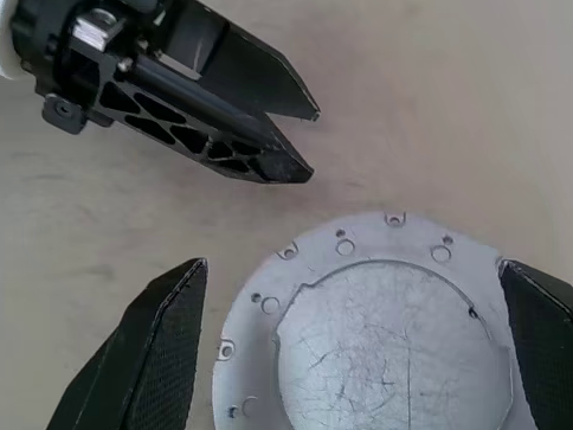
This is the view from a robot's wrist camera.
Prompt: Distance of the spot at (568, 427) from the lens? No need to be exact.
Response: Depth: 7 centimeters.

Prompt: Distance of the round scratched grey motor housing at (385, 360) from the lens? No need to be exact.
Response: Depth: 11 centimeters.

Prompt: Distance of the spot at (361, 248) from the lens? No need to be exact.
Response: Depth: 13 centimeters.

